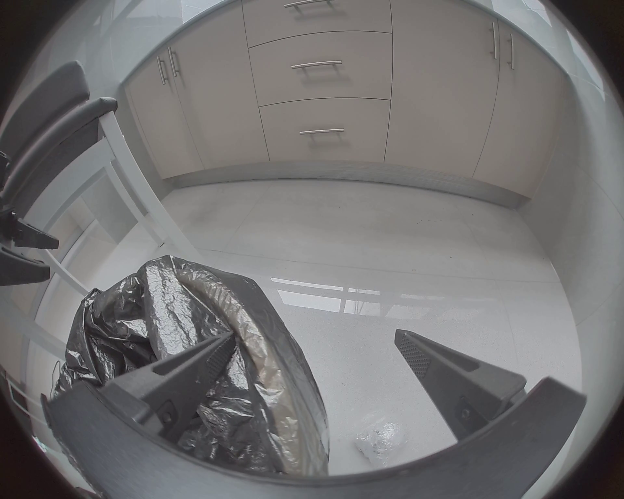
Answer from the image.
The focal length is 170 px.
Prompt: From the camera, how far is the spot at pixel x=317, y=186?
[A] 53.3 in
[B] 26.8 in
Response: [B] 26.8 in

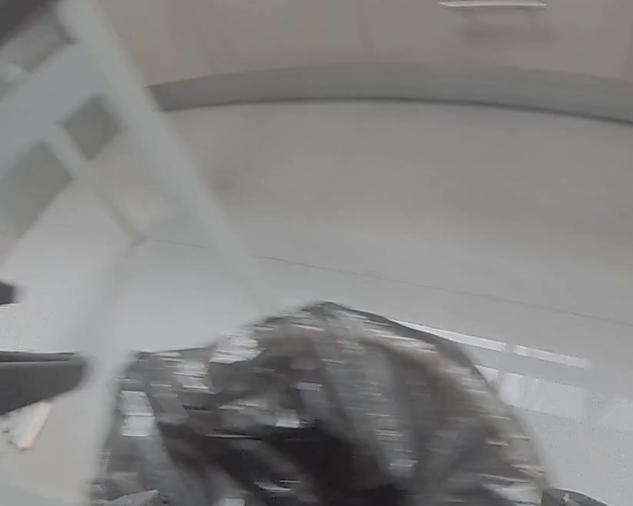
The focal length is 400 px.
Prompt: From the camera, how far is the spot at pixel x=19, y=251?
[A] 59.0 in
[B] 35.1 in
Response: [B] 35.1 in

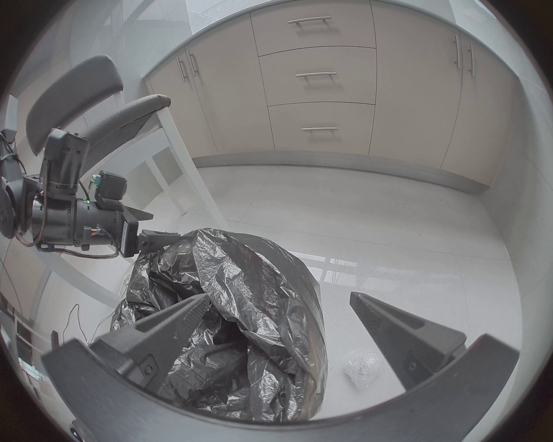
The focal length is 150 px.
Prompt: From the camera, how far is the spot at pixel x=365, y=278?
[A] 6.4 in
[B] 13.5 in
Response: [B] 13.5 in

